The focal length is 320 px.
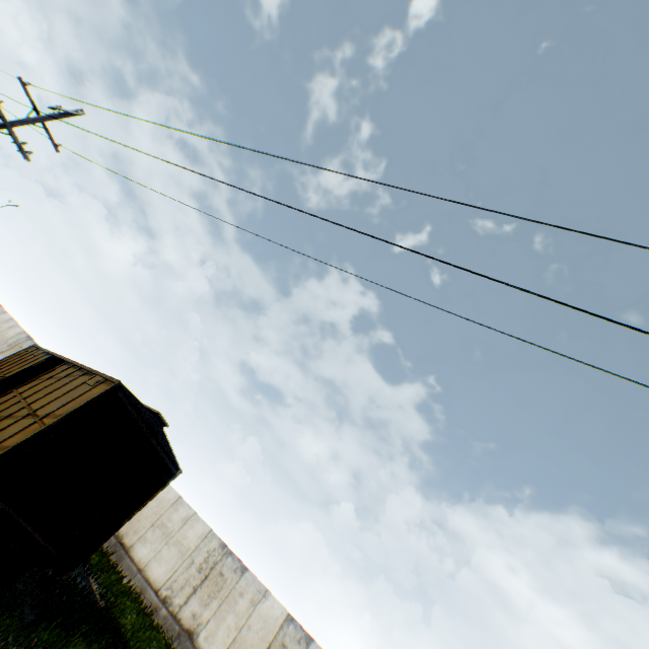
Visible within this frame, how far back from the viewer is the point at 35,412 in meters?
8.20

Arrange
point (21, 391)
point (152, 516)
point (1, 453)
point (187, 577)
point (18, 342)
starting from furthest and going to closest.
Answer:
point (18, 342) → point (152, 516) → point (187, 577) → point (21, 391) → point (1, 453)

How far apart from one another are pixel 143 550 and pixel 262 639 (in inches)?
257

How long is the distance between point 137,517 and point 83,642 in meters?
8.80

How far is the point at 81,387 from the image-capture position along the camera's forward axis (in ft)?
28.8

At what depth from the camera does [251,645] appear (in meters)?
12.6

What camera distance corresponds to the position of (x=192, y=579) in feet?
46.1

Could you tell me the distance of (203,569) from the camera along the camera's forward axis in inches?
563

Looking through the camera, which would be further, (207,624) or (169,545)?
(169,545)

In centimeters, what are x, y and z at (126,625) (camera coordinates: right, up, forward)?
(-635, -963, 1040)

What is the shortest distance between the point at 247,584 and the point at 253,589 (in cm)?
30

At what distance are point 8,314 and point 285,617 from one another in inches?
1183

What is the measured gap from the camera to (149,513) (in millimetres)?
15898

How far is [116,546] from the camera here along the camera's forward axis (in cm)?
1490

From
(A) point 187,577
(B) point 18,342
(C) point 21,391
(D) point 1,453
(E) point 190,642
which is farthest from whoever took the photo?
(B) point 18,342

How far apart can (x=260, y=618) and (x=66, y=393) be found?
1182cm

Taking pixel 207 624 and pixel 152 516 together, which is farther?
pixel 152 516

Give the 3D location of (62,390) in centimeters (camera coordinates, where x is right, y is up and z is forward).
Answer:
(-730, -185, 904)

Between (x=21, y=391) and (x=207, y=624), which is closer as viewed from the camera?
(x=21, y=391)

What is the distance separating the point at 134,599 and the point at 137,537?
2.76 m

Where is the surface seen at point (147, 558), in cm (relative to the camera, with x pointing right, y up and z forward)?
(-796, -1052, 1460)

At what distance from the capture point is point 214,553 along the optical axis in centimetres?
1474

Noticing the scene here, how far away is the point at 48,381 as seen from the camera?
1023 cm
